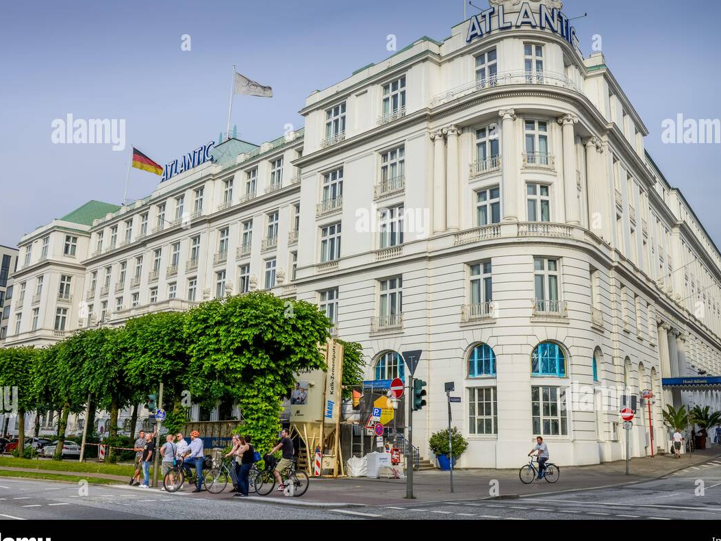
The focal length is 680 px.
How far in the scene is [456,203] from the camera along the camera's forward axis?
129 ft

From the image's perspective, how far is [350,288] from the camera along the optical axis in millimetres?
43212

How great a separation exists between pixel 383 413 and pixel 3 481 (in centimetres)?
1459

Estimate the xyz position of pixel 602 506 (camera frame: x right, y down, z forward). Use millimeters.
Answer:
(6113, 5945, 17109)

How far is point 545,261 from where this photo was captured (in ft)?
118

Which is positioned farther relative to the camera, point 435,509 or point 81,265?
point 81,265

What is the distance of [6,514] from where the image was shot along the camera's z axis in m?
14.4

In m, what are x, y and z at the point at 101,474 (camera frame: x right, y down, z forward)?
(-11.12, 8.78, 30.20)

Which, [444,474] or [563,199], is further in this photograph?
[563,199]

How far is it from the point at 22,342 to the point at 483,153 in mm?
62833

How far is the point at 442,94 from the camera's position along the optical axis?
41.5m

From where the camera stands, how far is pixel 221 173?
2438 inches

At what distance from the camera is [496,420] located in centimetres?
3473

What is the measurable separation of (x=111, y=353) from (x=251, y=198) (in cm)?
2181

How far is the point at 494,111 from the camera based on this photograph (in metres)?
37.8

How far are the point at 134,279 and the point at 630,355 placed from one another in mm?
48416

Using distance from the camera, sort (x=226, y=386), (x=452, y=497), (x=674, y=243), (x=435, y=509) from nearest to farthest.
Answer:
(x=435, y=509) → (x=452, y=497) → (x=226, y=386) → (x=674, y=243)

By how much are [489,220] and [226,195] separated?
30940 millimetres

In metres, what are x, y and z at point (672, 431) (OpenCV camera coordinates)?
(22.39, 11.59, 48.41)

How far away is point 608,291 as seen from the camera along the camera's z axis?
41.0m

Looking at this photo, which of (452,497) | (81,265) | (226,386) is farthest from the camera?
(81,265)

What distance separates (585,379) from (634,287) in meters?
14.2
